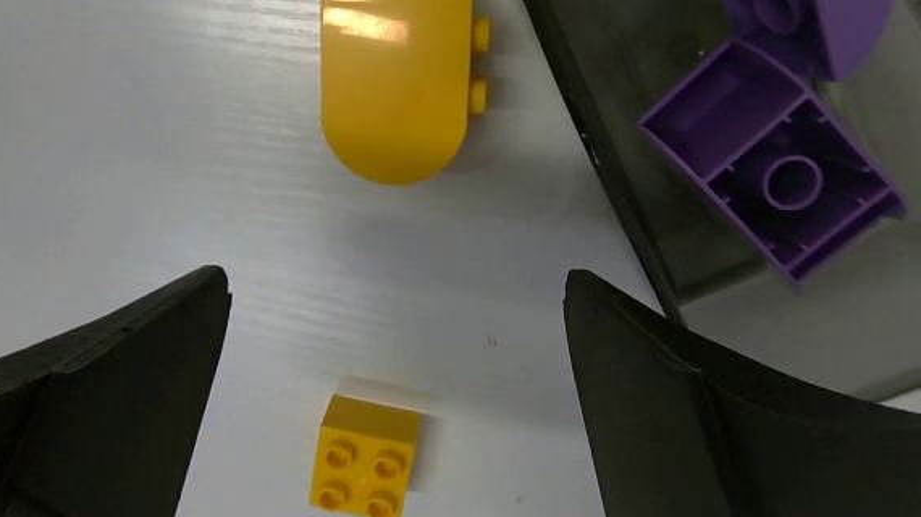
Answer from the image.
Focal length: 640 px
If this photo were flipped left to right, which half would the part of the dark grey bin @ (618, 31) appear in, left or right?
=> left
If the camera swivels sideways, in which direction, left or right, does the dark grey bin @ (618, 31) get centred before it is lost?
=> right
